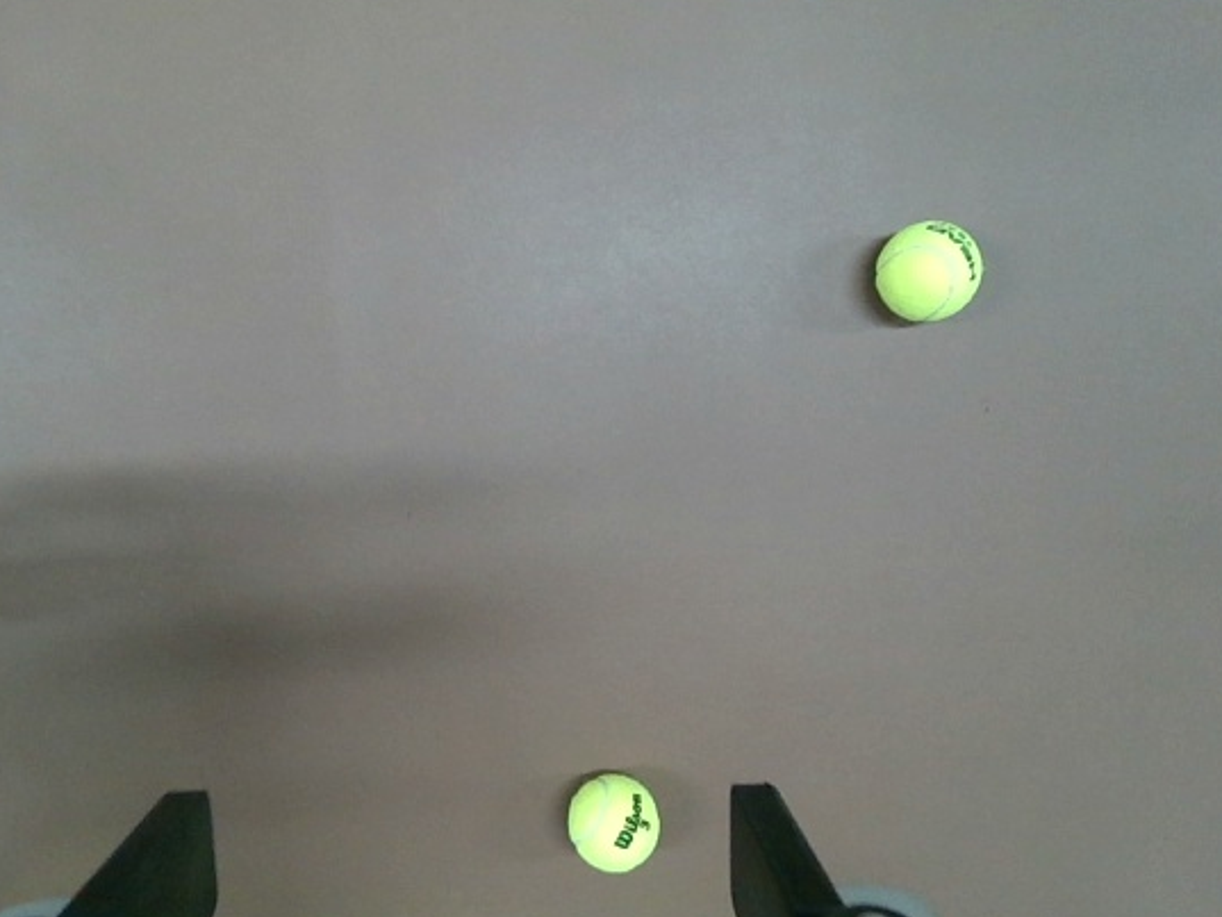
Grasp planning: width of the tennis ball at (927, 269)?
6.5cm
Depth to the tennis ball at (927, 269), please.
57.8cm
